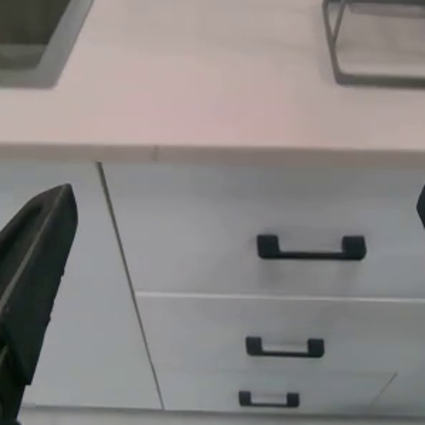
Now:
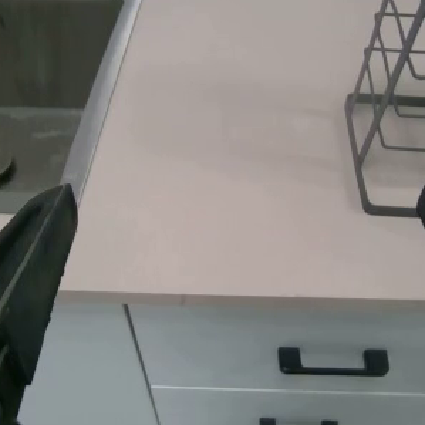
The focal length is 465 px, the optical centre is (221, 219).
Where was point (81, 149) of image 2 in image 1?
[61, 38]
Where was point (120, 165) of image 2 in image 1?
[98, 50]
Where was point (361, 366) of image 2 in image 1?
[339, 250]
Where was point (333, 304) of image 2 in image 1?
[303, 155]
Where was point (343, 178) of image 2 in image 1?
[317, 59]
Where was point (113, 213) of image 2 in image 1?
[89, 86]
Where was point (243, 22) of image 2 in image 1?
out of view
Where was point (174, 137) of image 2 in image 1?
[152, 29]
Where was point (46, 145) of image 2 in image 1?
hidden
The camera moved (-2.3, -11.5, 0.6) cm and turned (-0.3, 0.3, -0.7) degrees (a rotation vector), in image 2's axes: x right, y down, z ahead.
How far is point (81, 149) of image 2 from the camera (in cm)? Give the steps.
Match in image 1: (61, 38)
Lens distortion: small
Without the rotation = (61, 38) rotated by (0.3, -0.3, 0.7) degrees = (60, 33)
Disparity in y = 33 − 149 = -116 px
Pixels from centre = 33 − 219 = -186 px
Depth = (focal length × move down − pixels from centre × move ahead) / disparity = (465 × (-11.5) − (-186) × 0.6) / (-116) = (-5347.5 − (-111.6)) / (-116) = -5235.9 / (-116) = 45.1 cm
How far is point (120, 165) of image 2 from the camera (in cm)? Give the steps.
Match in image 1: (98, 50)
Lens distortion: small
Without the rotation = (98, 50) rotated by (0.3, -0.3, 0.7) degrees = (97, 45)
Disparity in y = 45 − 165 = -120 px
Pixels from centre = 45 − 219 = -174 px
Depth = (focal length × move down − pixels from centre × move ahead) / disparity = (465 × (-11.5) − (-174) × 0.6) / (-120) = (-5347.5 − (-104.4)) / (-120) = -5243.1 / (-120) = 43.7 cm
